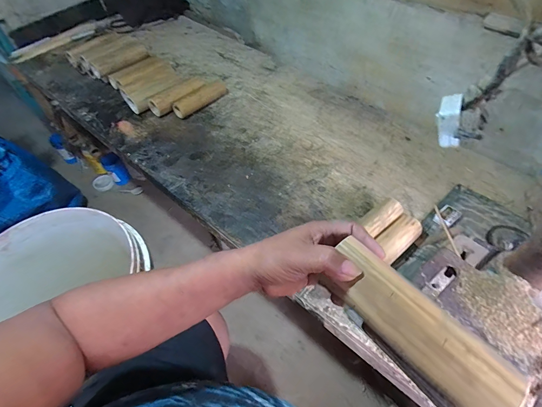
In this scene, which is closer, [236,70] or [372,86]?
[372,86]

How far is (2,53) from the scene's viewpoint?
135.2 centimetres

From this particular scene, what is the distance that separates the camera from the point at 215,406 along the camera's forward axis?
0.36 meters

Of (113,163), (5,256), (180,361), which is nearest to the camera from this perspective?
(180,361)

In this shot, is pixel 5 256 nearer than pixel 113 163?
Yes

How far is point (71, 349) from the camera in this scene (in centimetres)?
30.8

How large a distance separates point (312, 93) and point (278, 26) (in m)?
0.31

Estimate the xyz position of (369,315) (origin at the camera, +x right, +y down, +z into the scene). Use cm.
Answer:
(8.8, 10.1, 28.0)

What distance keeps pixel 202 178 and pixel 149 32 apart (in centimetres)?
86.3

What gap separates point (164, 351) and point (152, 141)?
1.868ft

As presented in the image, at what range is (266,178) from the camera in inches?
31.03

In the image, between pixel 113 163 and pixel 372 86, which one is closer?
pixel 372 86

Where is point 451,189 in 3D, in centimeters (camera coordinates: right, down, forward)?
(45.3, -3.6, 78.4)

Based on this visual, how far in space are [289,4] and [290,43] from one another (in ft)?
0.44

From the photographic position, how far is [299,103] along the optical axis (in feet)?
3.28

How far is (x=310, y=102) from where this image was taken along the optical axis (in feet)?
3.29

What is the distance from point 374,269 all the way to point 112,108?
956mm

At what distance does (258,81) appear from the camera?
42.62 inches

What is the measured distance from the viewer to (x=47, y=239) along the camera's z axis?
795 millimetres

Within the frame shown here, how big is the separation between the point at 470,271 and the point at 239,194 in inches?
20.25

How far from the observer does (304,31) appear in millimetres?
1057

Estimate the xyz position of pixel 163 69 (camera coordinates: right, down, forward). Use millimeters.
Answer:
(-353, -440, 1021)

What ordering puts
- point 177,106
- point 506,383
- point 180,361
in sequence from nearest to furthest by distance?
1. point 506,383
2. point 180,361
3. point 177,106
